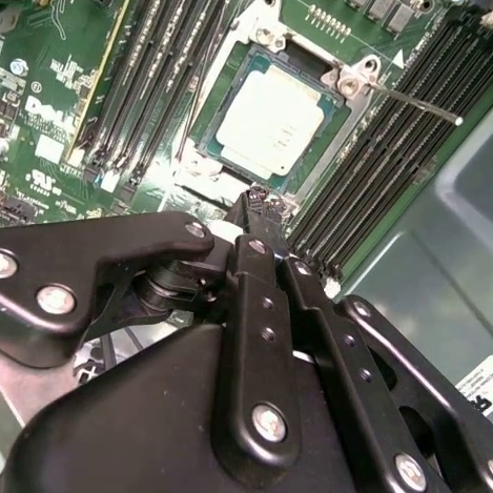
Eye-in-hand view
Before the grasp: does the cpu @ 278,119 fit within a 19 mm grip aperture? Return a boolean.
false
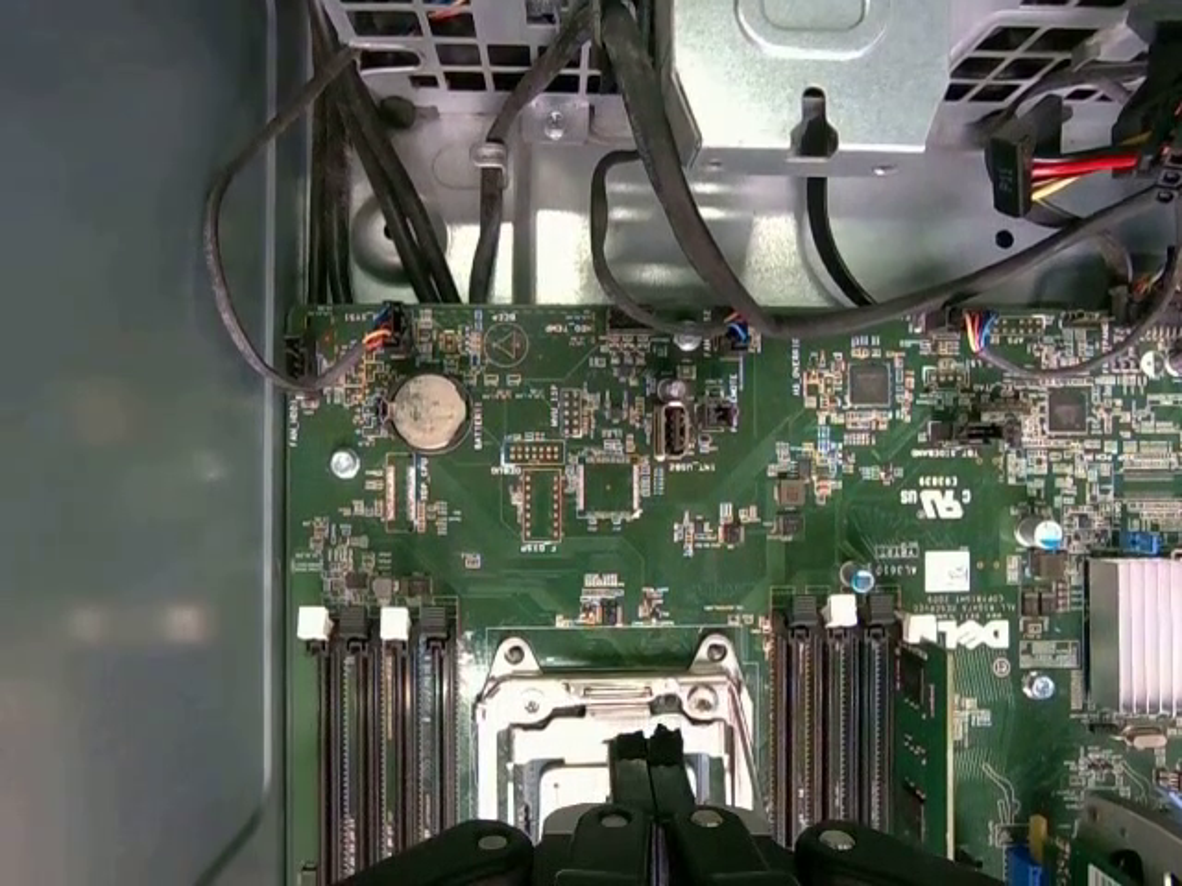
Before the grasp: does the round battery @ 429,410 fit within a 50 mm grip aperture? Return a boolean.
true
